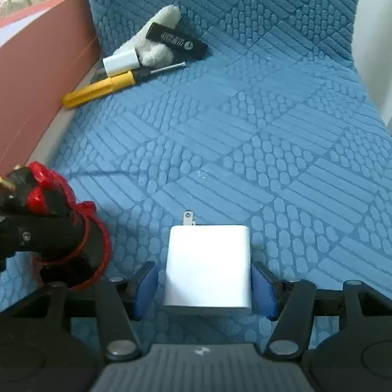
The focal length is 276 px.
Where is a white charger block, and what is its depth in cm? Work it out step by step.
Pixel: (208, 265)
Edge pixels: (165, 267), (250, 267)
Span in pixels = 250 - 165 = 85 px
Actual span ~ 4.3 cm
Depth = focal length * actual span / span in pixels = 276 * 4.3 / 85 = 14.0 cm
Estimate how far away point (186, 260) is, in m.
0.138
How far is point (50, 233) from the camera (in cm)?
14.0
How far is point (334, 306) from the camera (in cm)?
8.3
